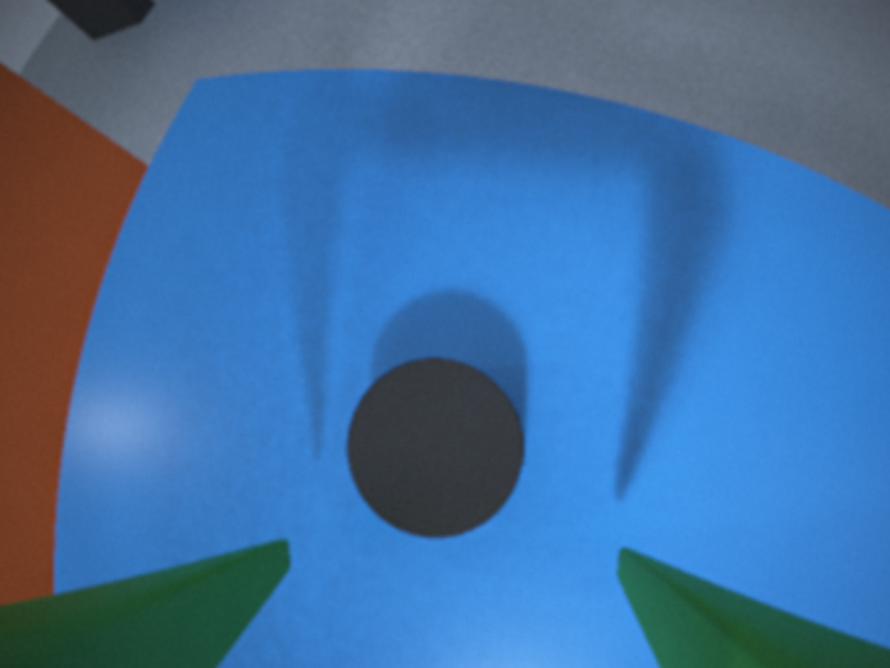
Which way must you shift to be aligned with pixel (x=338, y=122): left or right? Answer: Left
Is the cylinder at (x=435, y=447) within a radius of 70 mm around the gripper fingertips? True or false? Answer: True
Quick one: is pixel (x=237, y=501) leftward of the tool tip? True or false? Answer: True
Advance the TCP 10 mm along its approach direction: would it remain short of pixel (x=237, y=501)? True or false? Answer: True
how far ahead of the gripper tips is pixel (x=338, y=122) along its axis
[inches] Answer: About 1.9 in
